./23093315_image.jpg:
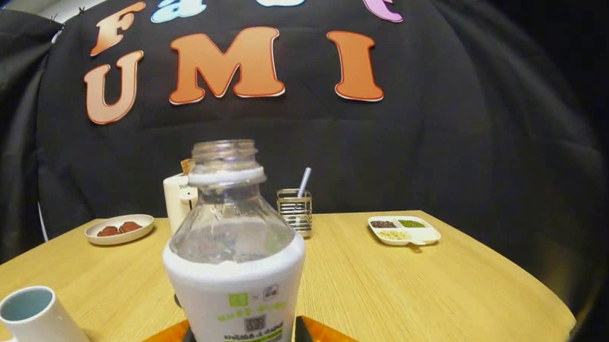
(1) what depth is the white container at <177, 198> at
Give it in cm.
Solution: about 38.3 cm
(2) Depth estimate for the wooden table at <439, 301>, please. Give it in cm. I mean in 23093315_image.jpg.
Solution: about 23.9 cm
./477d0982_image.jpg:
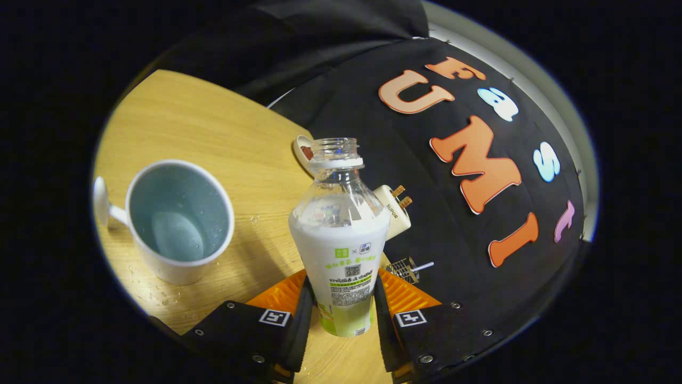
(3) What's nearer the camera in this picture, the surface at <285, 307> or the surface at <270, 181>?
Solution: the surface at <285, 307>
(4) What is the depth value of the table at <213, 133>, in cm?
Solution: about 24.8 cm
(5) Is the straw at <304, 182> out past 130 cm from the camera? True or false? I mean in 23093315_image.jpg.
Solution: false
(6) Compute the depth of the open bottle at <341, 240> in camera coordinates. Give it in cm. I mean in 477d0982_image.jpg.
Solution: about 7.6 cm
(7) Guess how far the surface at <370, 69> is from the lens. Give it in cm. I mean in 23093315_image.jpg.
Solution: about 67.5 cm
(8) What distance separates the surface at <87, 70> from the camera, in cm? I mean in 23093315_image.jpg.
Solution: about 64.2 cm
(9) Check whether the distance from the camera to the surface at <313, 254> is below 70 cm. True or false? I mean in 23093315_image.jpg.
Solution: true
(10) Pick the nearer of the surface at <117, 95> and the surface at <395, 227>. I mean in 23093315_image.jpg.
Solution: the surface at <395, 227>
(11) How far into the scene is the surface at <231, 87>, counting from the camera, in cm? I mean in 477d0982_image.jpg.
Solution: about 56.5 cm
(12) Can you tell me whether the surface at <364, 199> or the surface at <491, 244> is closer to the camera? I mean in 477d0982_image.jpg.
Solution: the surface at <364, 199>
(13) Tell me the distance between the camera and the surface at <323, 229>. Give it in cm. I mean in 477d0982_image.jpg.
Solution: about 7.7 cm
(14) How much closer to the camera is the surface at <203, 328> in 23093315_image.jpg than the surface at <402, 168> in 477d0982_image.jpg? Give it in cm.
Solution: 51.5 cm
